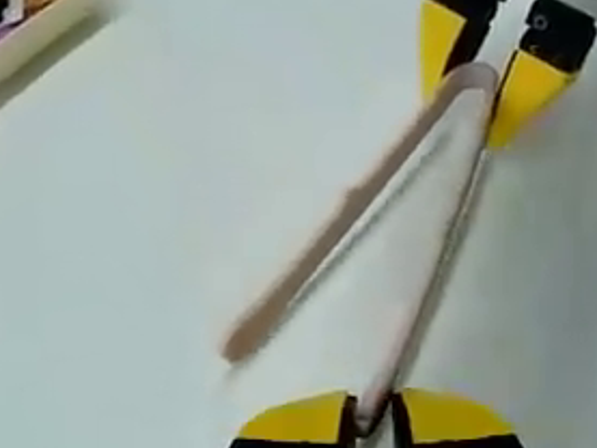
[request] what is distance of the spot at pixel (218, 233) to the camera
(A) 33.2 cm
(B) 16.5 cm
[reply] B
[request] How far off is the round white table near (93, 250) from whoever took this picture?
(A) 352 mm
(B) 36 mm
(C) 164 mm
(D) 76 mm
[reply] C
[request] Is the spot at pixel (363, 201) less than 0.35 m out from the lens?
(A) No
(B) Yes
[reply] B
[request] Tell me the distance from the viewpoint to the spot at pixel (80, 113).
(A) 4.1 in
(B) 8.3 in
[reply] B
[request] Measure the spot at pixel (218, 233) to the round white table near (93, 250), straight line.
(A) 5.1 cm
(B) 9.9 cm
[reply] A
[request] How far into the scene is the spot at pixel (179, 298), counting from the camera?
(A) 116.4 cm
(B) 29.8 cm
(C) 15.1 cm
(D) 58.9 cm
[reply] C
